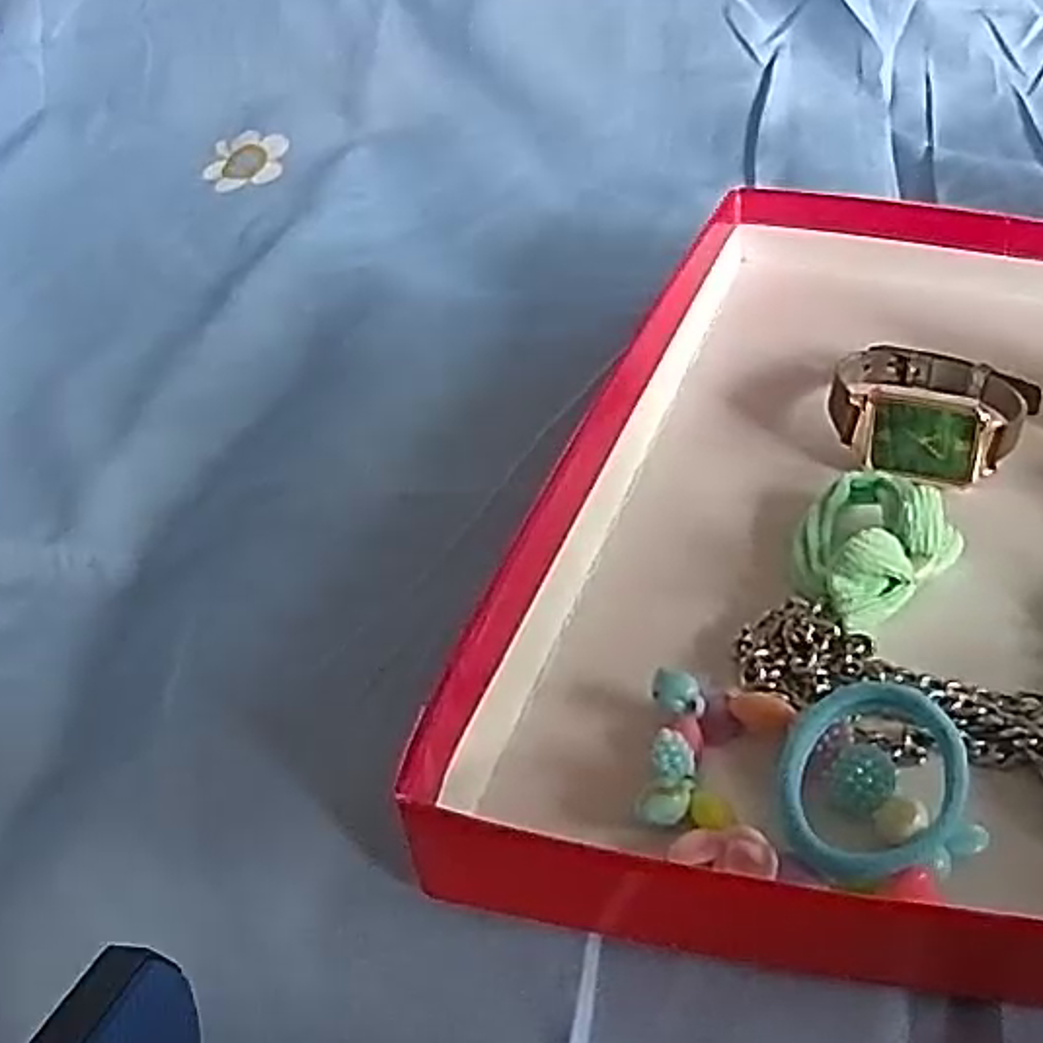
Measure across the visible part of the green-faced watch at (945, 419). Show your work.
Real span ≈ 5.1 cm
Endpoints: (831, 395), (1017, 435)
Span in the image = √((1017 − 831)² + (435 − 395)²) = 190 px
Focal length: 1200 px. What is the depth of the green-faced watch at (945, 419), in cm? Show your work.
Depth = focal length × real span / span in the image = 1200 × 5.1 / 190 = 32.2 cm
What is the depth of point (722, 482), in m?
0.31
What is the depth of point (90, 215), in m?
0.53
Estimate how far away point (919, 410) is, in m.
0.30
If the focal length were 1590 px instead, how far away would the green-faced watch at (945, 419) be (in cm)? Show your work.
Depth = focal length × real span / span in the image = 1590 × 5.1 / 190 = 42.7 cm
